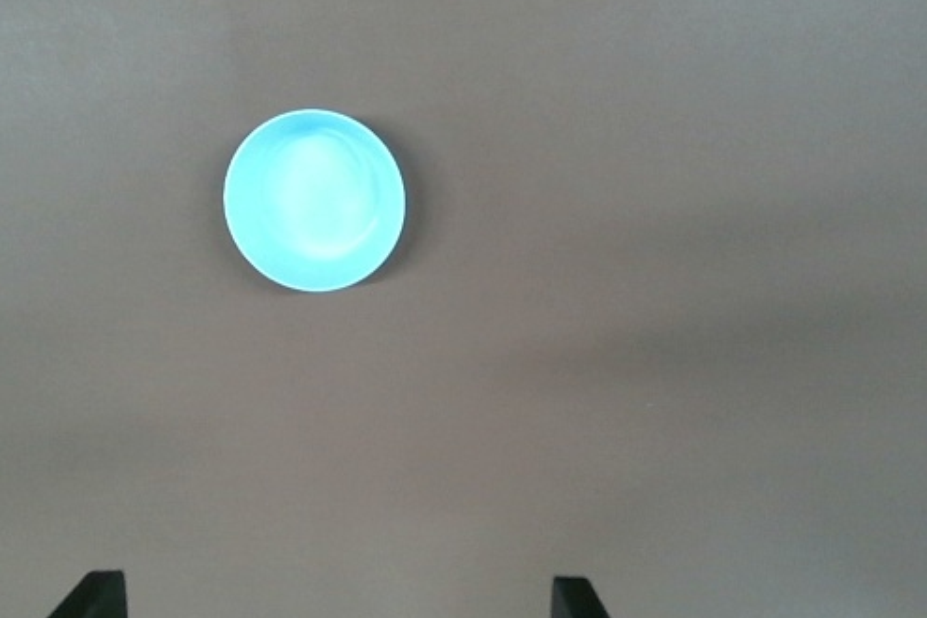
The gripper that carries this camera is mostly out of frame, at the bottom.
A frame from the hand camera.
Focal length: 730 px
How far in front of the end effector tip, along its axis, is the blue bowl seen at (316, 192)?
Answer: 37.1 cm
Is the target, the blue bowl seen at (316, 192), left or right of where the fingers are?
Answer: left
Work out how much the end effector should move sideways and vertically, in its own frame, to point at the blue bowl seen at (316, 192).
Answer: left 4.1 cm, up 11.4 cm
